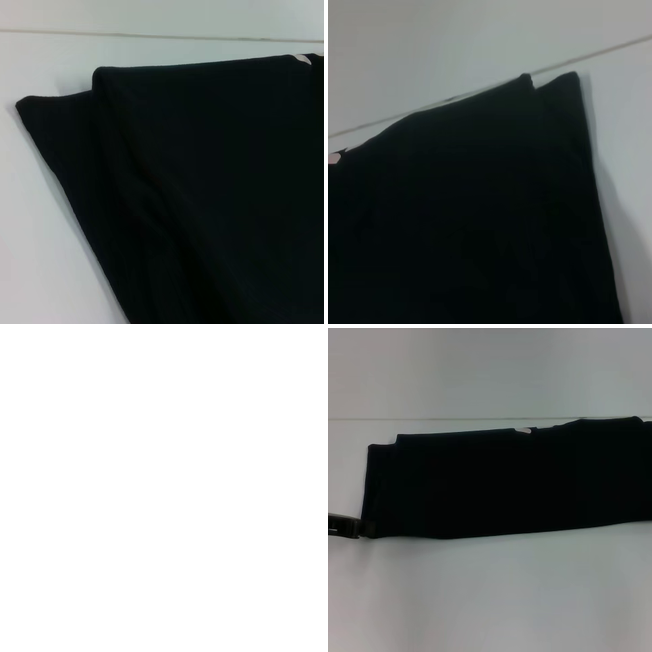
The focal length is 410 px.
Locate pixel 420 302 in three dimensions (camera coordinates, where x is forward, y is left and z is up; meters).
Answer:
(0.277, 0.047, -0.095)

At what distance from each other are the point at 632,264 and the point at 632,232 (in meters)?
0.019

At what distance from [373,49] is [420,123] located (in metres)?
0.201

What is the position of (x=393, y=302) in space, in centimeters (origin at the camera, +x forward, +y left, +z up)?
(28.5, 6.7, -9.8)

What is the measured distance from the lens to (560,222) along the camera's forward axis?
0.261 meters

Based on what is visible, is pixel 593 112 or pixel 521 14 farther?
pixel 521 14

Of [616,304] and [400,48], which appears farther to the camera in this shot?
[400,48]

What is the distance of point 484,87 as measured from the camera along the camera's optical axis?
37.6 cm

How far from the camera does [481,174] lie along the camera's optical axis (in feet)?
1.027

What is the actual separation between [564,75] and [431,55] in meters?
0.177

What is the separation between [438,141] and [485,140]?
45mm

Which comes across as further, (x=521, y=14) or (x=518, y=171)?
(x=521, y=14)

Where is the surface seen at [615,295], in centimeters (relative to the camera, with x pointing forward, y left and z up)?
(23.2, -7.0, -7.5)

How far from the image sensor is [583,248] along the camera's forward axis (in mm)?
249

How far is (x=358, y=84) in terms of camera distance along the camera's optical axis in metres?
0.487

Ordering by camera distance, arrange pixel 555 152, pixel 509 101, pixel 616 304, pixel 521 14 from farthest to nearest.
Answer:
1. pixel 521 14
2. pixel 509 101
3. pixel 555 152
4. pixel 616 304

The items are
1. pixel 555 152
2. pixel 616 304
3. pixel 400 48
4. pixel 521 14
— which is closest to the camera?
pixel 616 304

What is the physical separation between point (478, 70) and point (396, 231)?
172mm

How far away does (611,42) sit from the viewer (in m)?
0.332

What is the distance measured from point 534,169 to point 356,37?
38.7cm

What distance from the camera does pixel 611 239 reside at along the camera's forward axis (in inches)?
9.68

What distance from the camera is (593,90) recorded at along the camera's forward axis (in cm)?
31.4

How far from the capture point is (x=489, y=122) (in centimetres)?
33.8
